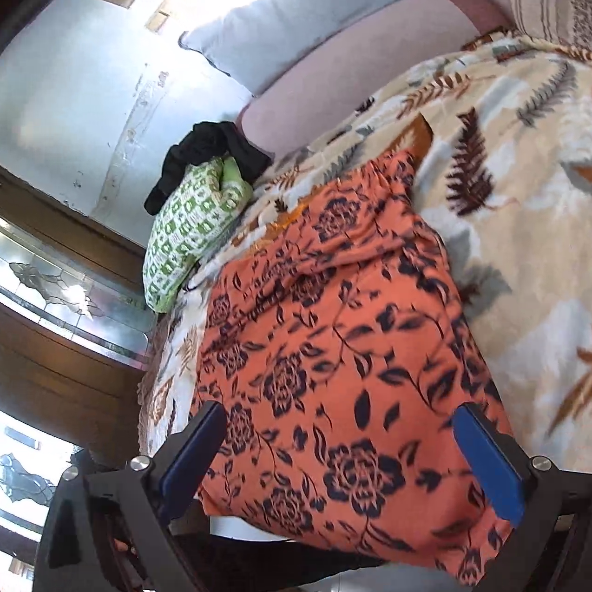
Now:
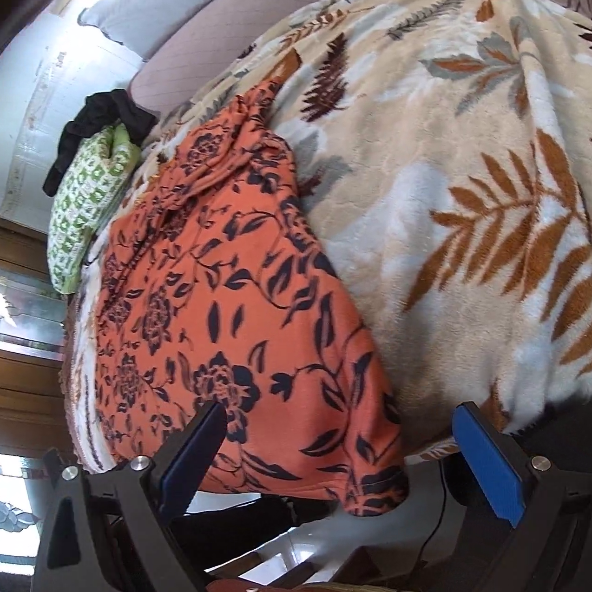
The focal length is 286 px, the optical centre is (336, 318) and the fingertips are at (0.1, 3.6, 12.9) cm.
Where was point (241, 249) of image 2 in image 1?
[398, 346]
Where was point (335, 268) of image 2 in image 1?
[498, 392]
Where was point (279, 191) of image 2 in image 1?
[450, 304]
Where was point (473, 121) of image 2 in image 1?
out of view
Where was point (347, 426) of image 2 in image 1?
[479, 519]
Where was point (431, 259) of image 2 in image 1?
[571, 392]
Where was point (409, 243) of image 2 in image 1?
[559, 379]
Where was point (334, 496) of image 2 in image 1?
[441, 567]
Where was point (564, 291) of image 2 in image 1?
out of view
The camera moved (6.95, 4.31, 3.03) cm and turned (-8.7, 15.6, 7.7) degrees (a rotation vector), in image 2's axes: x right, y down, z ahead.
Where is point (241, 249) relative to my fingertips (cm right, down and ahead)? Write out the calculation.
Same point in image 1: (398, 346)
Lens distortion: too large to triangulate
Estimated depth ≈ 23.8 cm
Right of the camera ≈ -8.5 cm
Down from the camera ≈ -6.1 cm
From the fingertips = (right, down, depth) - fingertips = (-8.5, -6.1, 23.8) - (0.1, 3.6, 12.9) = (-8.6, -9.7, 10.9) cm
Between the fingers? no
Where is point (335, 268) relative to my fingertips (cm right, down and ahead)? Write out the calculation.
Same point in image 1: (498, 392)
Lens distortion: too large to triangulate
Estimated depth ≈ 19.6 cm
Right of the camera = (x - centre x) · depth / focal length = (335 - 336) · 19.6 / 286 = -0.1 cm
Down from the camera = (y - centre y) · depth / focal length = (268 - 318) · 19.6 / 286 = -3.4 cm
From the fingertips = (right, down, depth) - fingertips = (-0.1, -3.4, 19.6) - (0.1, 3.6, 12.9) = (-0.2, -7.0, 6.7) cm
Between the fingers? no
